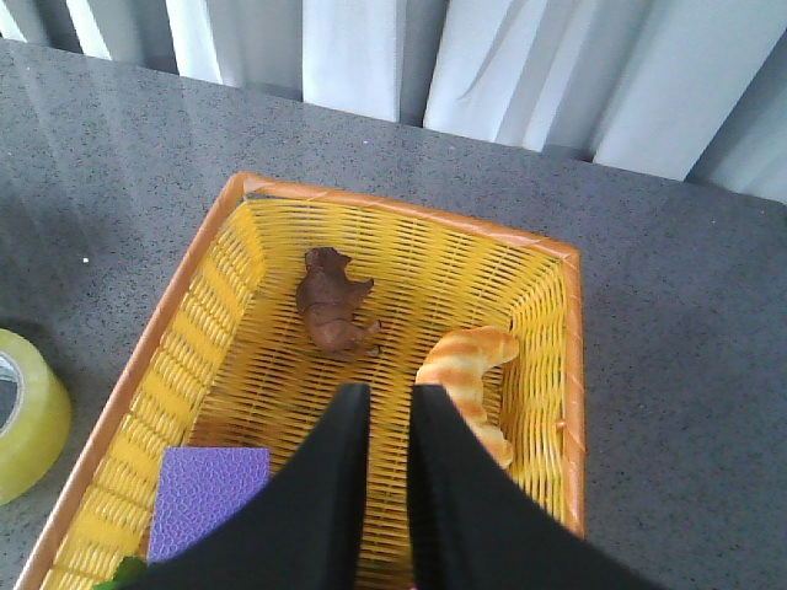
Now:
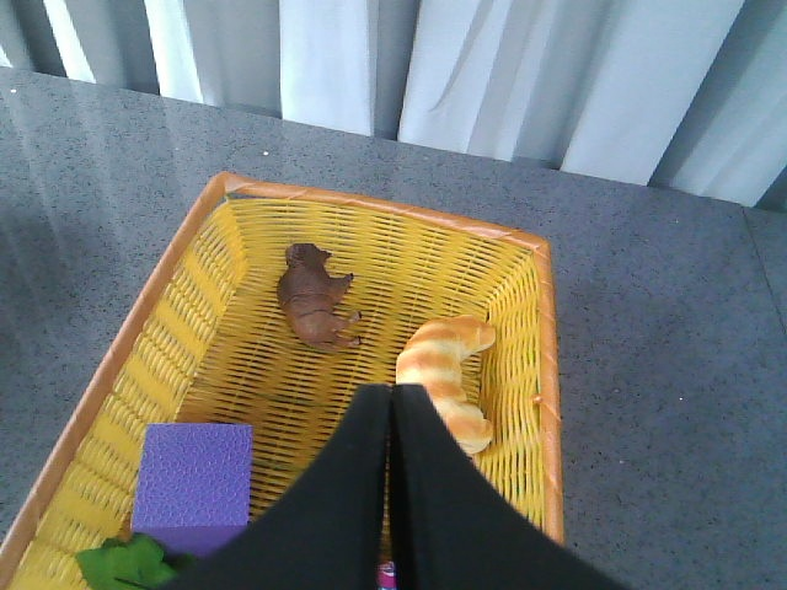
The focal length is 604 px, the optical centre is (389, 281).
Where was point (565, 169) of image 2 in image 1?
[597, 160]
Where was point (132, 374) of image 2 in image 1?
[149, 390]
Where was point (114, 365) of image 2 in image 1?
[131, 385]
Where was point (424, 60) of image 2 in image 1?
[454, 47]
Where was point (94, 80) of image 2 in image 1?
[109, 57]
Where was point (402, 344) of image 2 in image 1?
[423, 354]
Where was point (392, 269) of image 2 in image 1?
[414, 273]
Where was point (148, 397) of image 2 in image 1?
[165, 411]
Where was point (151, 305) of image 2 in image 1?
[169, 317]
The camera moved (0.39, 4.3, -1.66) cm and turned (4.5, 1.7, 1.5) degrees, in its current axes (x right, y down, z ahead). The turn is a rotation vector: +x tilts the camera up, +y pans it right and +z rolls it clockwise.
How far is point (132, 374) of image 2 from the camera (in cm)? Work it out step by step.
Match in image 1: (149, 390)
Lens distortion: small
Without the rotation = (149, 390) rotated by (-4.5, -1.7, -1.5) degrees = (127, 448)
Parallax in y = 448 - 374 = 74 px
Pixels from centre = 448 - 281 = 167 px
Depth = (focal length * move down - pixels from centre * move ahead) / parallax = (604 * 4.3 - 167 * (-1.66)) / 74 = (2597.2 - (-277.22)) / 74 = 2874.42 / 74 = 38.8 cm
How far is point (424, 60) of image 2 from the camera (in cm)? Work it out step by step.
Match in image 1: (454, 47)
Lens distortion: small
Without the rotation = (454, 47) rotated by (-4.5, -1.7, -1.5) degrees = (429, 99)
Parallax in y = 99 - 60 = 39 px
Pixels from centre = 99 - 281 = -182 px
Depth = (focal length * move down - pixels from centre * move ahead) / parallax = (604 * 4.3 - (-182) * (-1.66)) / 39 = (2597.2 - 302.12) / 39 = 2295.08 / 39 = 58.8 cm
